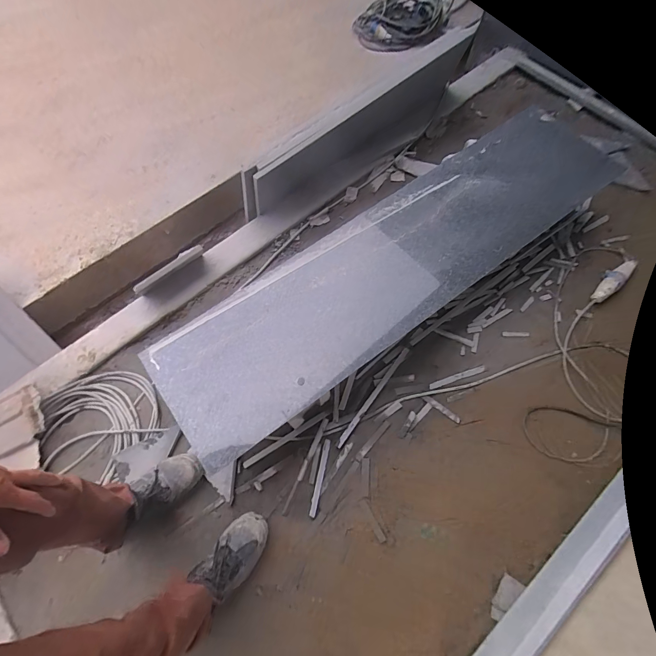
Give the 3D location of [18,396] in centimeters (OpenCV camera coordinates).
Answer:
(-94.8, 21.0, 110.3)

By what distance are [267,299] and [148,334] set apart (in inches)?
19.57

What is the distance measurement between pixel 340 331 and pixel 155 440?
638 mm

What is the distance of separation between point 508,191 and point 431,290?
1.594ft

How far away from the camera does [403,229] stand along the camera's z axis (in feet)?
3.617

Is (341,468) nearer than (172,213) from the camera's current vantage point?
Yes

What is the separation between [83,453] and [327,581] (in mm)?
794

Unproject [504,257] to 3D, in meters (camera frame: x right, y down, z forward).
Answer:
(0.524, -0.209, 1.069)

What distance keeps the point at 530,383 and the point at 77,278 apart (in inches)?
66.62

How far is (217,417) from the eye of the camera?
0.895 m

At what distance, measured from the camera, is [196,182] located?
1516 mm

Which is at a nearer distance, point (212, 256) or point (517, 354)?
point (517, 354)

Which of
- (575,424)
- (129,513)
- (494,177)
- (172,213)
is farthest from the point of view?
(172,213)

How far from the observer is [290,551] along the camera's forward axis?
946mm

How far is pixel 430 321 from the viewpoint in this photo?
1191mm

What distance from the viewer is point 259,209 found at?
1.315 m

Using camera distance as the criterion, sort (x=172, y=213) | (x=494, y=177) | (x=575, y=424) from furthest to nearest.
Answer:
(x=172, y=213) → (x=494, y=177) → (x=575, y=424)

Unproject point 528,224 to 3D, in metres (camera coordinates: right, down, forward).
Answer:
(0.605, -0.313, 1.090)

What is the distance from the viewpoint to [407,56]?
2137 millimetres

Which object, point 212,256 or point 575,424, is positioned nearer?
point 575,424

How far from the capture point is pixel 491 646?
0.827 metres

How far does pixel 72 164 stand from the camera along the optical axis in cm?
159.2

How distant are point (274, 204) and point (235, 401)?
77.7 centimetres
